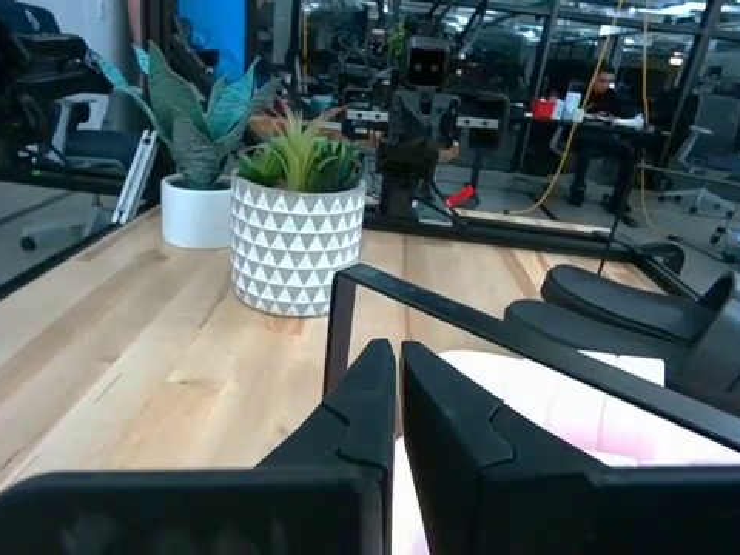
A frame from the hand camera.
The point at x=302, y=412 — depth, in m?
around 0.367 metres

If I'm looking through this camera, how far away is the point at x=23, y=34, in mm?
around 754 millimetres

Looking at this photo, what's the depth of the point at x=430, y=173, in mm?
around 755 millimetres

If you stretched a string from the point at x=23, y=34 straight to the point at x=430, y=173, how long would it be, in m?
around 0.662 metres

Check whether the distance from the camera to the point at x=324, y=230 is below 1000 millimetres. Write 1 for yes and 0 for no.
1

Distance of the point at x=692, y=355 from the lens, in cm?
around 29.8 centimetres

